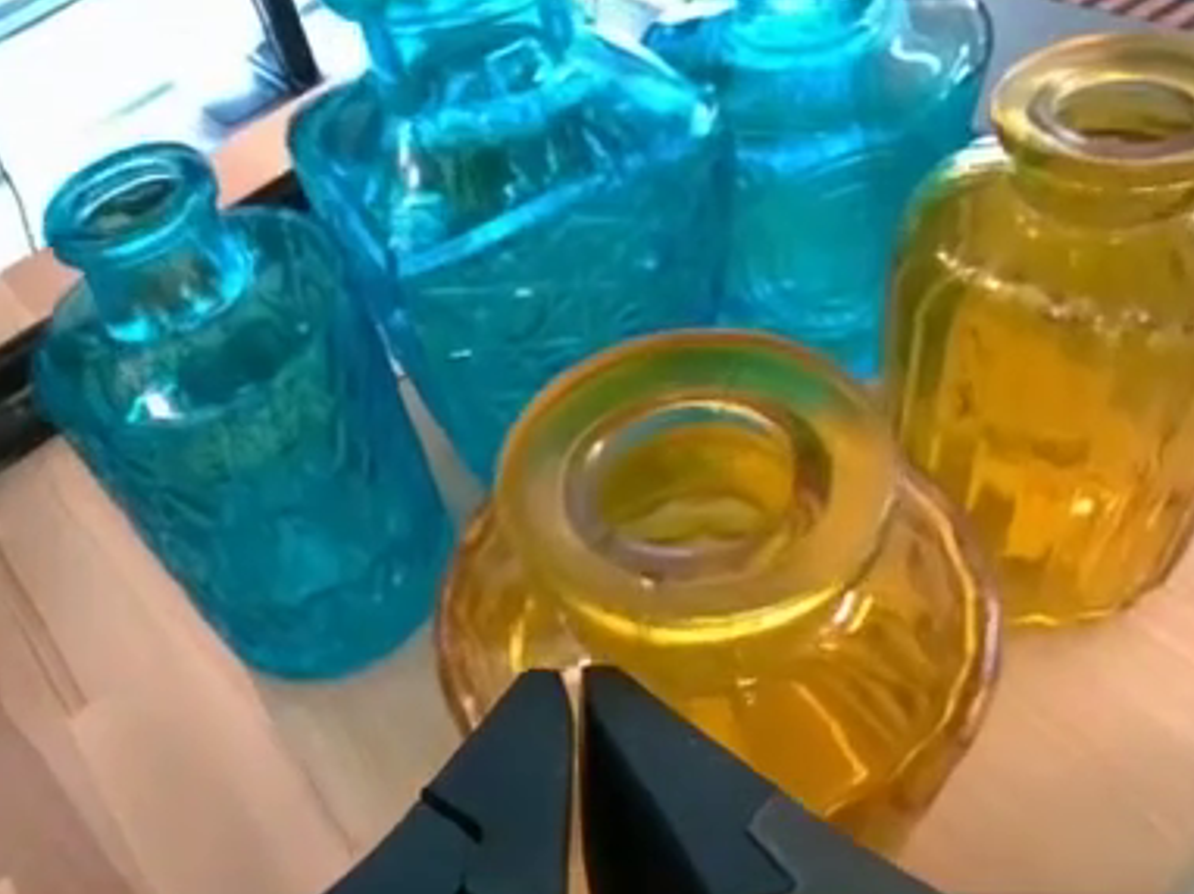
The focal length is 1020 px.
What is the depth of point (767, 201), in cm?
20.1
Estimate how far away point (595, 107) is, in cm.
17.1
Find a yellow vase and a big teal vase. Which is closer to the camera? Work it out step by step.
Yellow vase: pixel (1117, 248), depth ≈ 14.3 cm
Big teal vase: pixel (220, 404), depth ≈ 17.2 cm
Comparison: 14.3 < 17.2
Closer: yellow vase
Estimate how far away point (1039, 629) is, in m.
0.20
